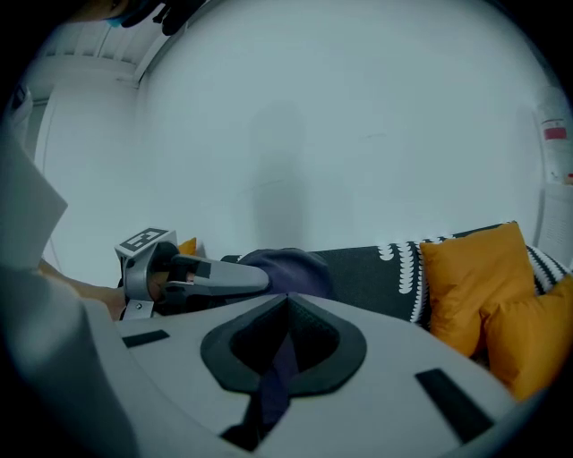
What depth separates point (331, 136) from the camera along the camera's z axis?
40.1 cm

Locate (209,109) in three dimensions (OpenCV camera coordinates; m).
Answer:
(-0.400, -0.602, 0.505)

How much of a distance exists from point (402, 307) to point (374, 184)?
1.448 feet

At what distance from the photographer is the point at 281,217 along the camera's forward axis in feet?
1.79

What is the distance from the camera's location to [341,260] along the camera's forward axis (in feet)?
1.50

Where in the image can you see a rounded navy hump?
(290, 264)

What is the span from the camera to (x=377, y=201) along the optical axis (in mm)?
407

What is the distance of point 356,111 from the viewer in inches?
13.60

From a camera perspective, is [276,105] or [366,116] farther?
[276,105]

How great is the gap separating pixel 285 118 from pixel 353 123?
9.70 inches

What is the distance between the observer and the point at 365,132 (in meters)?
0.36

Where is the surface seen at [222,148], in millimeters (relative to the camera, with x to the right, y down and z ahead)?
(-305, -363, 545)

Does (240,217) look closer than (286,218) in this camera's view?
No

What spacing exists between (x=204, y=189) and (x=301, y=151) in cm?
53.3

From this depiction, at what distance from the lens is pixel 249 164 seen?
0.53m

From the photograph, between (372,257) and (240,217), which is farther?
(240,217)

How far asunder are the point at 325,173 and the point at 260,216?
1.040 ft

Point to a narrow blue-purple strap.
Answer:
(282, 368)

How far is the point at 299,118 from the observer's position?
415 mm
